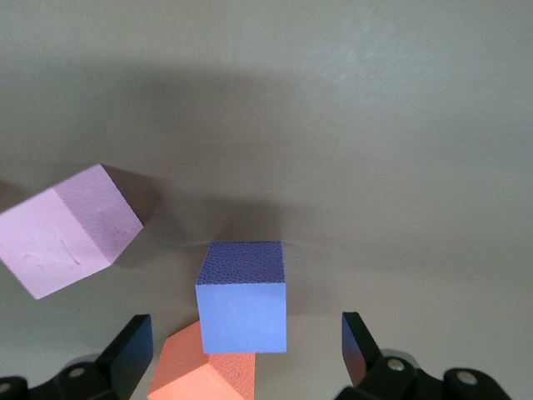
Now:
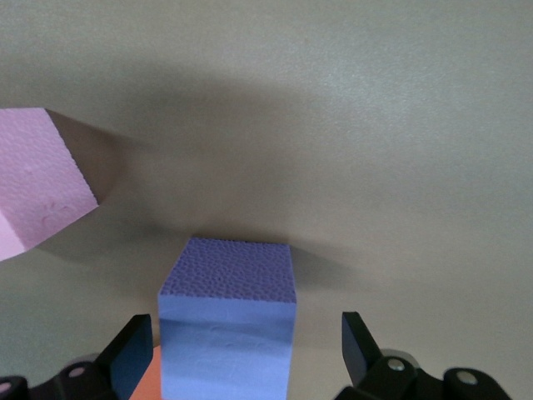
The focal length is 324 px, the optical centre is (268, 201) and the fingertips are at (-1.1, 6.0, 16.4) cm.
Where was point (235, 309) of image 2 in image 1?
[245, 290]
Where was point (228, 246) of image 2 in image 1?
[238, 247]
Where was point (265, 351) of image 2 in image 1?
[268, 316]
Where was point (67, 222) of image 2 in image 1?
[127, 242]
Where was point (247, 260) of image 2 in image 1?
[252, 256]
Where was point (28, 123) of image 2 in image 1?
[94, 178]
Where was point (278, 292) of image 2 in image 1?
[273, 276]
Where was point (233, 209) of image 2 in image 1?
[239, 220]
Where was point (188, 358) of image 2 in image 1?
[218, 325]
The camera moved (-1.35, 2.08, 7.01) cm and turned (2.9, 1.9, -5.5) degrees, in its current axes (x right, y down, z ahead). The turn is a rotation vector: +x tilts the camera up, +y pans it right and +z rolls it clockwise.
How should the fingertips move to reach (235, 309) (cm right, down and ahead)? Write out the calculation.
Same point in image 1: (245, 290)
Lens distortion: small, but the parallax is too slight for a reliable depth
Depth by eye ≈ 13.9 cm
Right of the camera = (x - centre x) · depth / focal length = (235 - 268) · 13.9 / 324 = -1.4 cm
Down from the camera = (y - centre y) · depth / focal length = (309 - 201) · 13.9 / 324 = 4.6 cm
Offset = (right, down, depth) - fingertips = (-1.4, 4.6, 13.9) - (-1.1, 6.0, 16.4) = (-0.3, -1.4, -2.5) cm
Would the fingertips close on that exact spot? maybe
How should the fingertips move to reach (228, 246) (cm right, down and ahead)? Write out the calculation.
Same point in image 1: (238, 247)
Lens distortion: small
Corrected for the turn = (238, 247) rotated by (-2.9, -1.9, 5.5) degrees = (222, 260)
Disparity in y = 260 - 246 = 14 px
Pixels from centre = 260 - 201 = 59 px
Depth = (focal length · move down - pixels from centre · move ahead) / disparity = (324 · 2.08 - 59 · 7.01) / 14 = (673.92 - 413.59) / 14 = 260.33 / 14 = 18.6 cm
Right of the camera = (x - centre x) · depth / focal length = (228 - 268) · 18.6 / 324 = -2.3 cm
Down from the camera = (y - centre y) · depth / focal length = (246 - 201) · 18.6 / 324 = 2.6 cm
Offset = (right, down, depth) - fingertips = (-2.3, 2.6, 18.6) - (-1.1, 6.0, 16.4) = (-1.2, -3.4, 2.2) cm
Would the fingertips close on that exact spot? no
